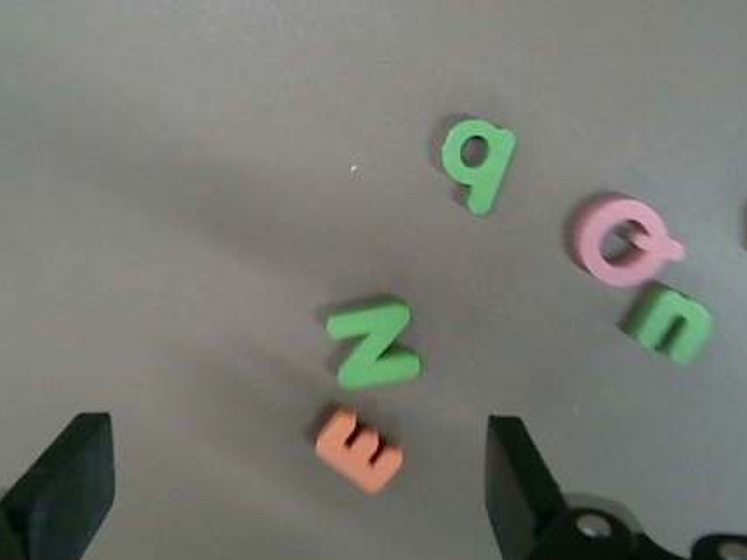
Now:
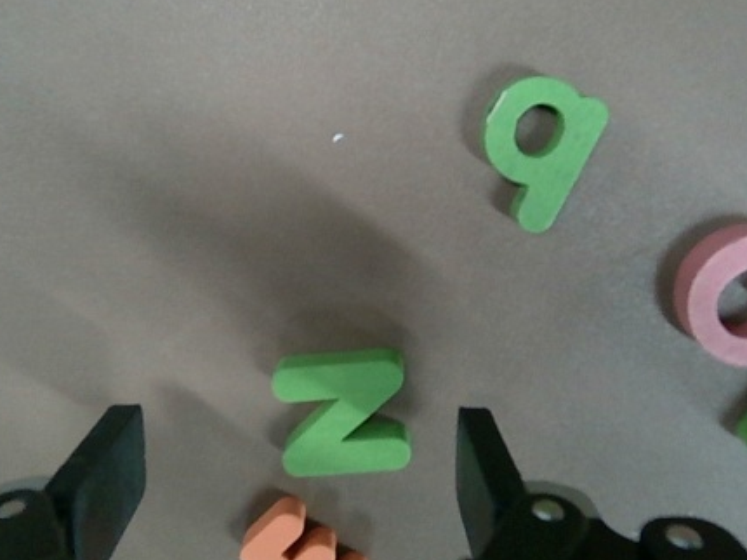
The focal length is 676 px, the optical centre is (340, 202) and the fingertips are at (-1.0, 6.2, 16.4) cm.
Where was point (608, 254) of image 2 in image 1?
[528, 223]
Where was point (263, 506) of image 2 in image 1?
[327, 415]
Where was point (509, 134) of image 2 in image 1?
[457, 156]
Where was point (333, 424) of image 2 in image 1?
[368, 351]
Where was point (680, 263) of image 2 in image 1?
[573, 224]
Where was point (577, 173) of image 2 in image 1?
[501, 175]
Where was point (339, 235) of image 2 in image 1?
[360, 228]
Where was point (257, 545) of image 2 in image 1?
[326, 440]
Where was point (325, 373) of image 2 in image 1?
[360, 317]
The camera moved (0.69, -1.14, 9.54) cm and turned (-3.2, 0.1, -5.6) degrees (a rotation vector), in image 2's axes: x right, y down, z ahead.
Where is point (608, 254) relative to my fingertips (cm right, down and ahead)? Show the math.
Same point in image 1: (528, 223)
Lens distortion: small
With the camera's turn undone = (528, 223) rotated by (3.2, -0.1, 5.6) degrees = (525, 203)
Parallax in x = 525 - 608 = -83 px
Pixels from centre = 525 - 340 = 185 px
Depth = (focal length · move right - pixels from centre · move ahead) / parallax = (676 · 0.69 - 185 · 9.54) / (-83) = (466.44 - 1764.9) / (-83) = -1298.46 / (-83) = 15.6 cm
Right of the camera = (x - centre x) · depth / focal length = (608 - 340) · 15.6 / 676 = 6.2 cm
Down from the camera = (y - centre y) · depth / focal length = (254 - 202) · 15.6 / 676 = 1.2 cm
From the fingertips = (right, down, depth) - fingertips = (6.2, 1.2, 15.6) - (-1.0, 6.2, 16.4) = (7.2, -5.0, -0.8) cm
Between the fingers? no
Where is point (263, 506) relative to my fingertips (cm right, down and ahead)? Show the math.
Same point in image 1: (327, 415)
Lens distortion: small
With the camera's turn undone = (327, 415) rotated by (3.2, -0.1, 5.6) degrees = (307, 372)
Parallax in y = 372 - 506 = -134 px
Pixels from centre = 372 - 202 = 170 px
Depth = (focal length · move down - pixels from centre · move ahead) / parallax = (676 · (-1.14) - 170 · 9.54) / (-134) = (-770.64 - 1621.8) / (-134) = -2392.44 / (-134) = 17.9 cm
Right of the camera = (x - centre x) · depth / focal length = (263 - 340) · 17.9 / 676 = -2.0 cm
Down from the camera = (y - centre y) · depth / focal length = (506 - 202) · 17.9 / 676 = 8.0 cm
From the fingertips = (right, down, depth) - fingertips = (-2.0, 8.0, 17.9) - (-1.0, 6.2, 16.4) = (-1.0, 1.8, 1.5) cm
Between the fingers? no
